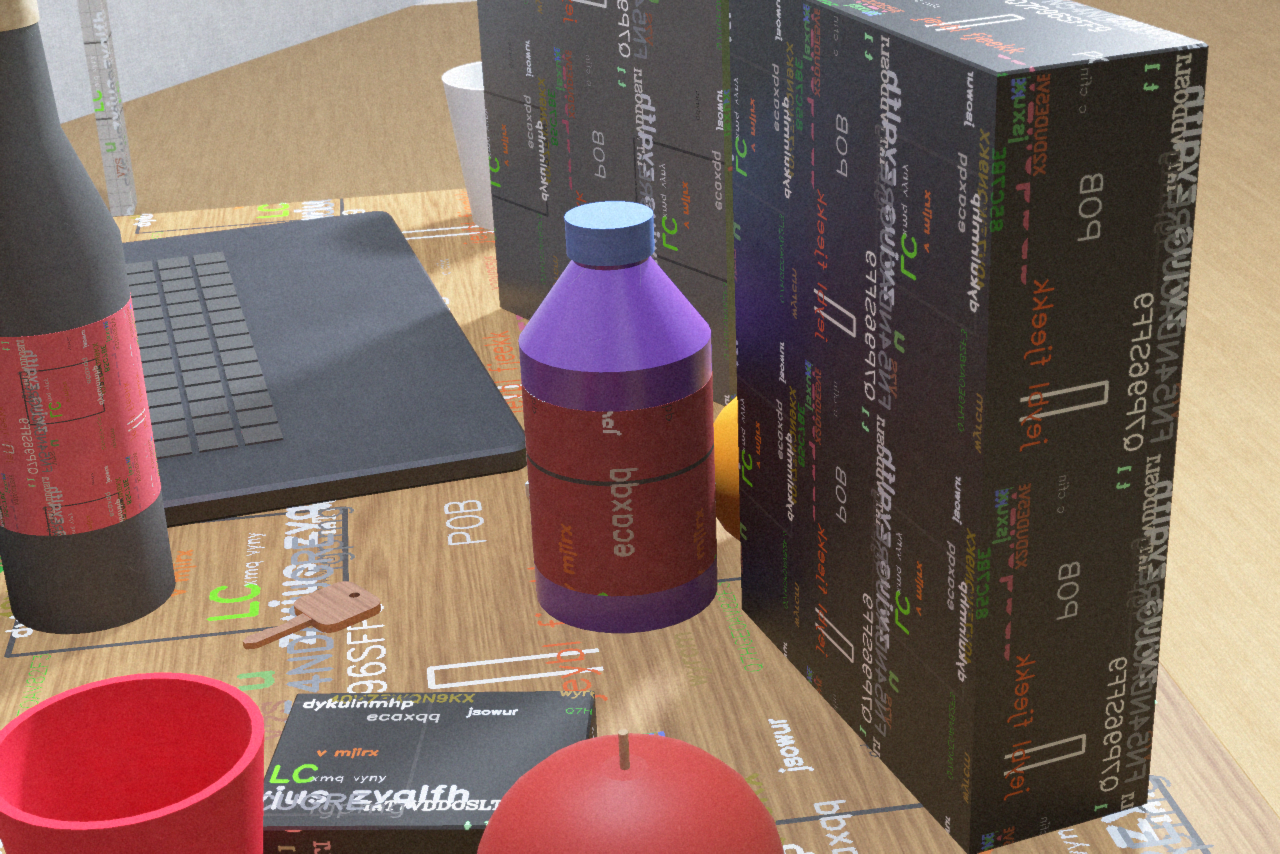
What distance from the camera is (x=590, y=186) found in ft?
2.908

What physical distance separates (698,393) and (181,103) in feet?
12.669

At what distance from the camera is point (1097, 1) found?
4.889 meters

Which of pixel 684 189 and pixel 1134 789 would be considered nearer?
pixel 1134 789

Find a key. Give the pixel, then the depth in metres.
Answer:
(323, 613), 0.690 metres

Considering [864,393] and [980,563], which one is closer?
[980,563]

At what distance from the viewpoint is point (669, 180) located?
2.749 feet

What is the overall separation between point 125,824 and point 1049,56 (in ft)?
0.944

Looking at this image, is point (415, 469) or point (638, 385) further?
point (415, 469)

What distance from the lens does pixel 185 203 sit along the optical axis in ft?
11.808

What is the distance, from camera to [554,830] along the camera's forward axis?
0.458 metres

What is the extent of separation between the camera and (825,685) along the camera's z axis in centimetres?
62.7

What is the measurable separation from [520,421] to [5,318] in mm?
264

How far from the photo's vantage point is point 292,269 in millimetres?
1013

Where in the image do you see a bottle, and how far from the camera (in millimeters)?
(619, 434), 644 millimeters

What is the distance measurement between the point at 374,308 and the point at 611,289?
1.103 ft

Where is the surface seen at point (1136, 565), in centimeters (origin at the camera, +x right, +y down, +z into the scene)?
(13.8, 3.9, 53.3)

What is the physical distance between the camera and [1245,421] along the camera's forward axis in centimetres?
251.4

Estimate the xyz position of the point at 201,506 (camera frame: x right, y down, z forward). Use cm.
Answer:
(-17.5, 3.2, 76.5)
